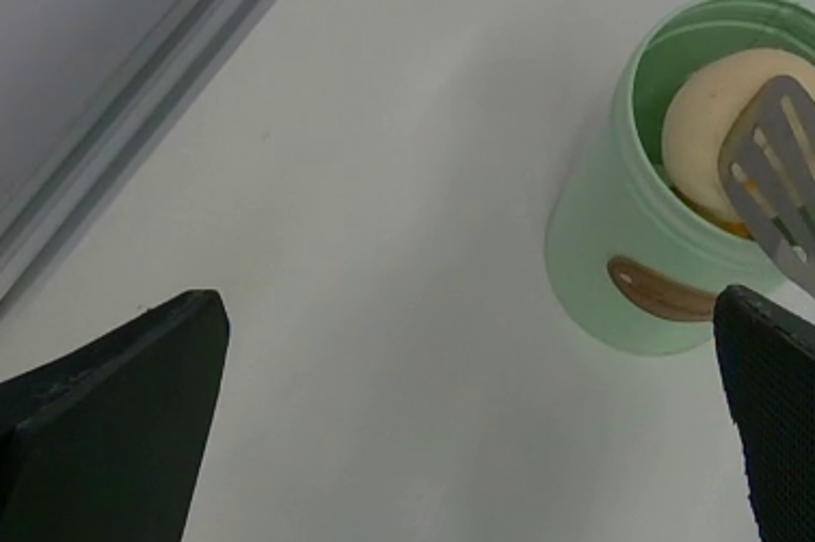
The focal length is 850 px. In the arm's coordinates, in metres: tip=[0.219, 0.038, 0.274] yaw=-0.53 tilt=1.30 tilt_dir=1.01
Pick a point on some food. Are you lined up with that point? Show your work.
Food: pixel (703, 111)
Where the gripper would land if lowered straight down: (408, 478)
Error right in the image ≈ 0.083 m
Error up in the image ≈ 0.092 m
Image right, in the arm's axes = (cos(yaw), sin(yaw)) = (cos(-0.53), sin(-0.53)) = (0.863, -0.506)
Image up, in the arm's axes = (-sin(yaw), cos(yaw)) = (0.506, 0.863)
Move = error right × image right + error up × image up = 0.083 × (0.863, -0.506) + 0.092 × (0.506, 0.863) = (0.118, 0.037) m
New position = tip + move = (0.219, 0.038) + (0.118, 0.037) = (0.337, 0.075) m
Distance to move = √(0.118² + 0.037²) = 0.124 m
Lined up (within 0.02 m)? 0.124 ≥ 0.02, so no
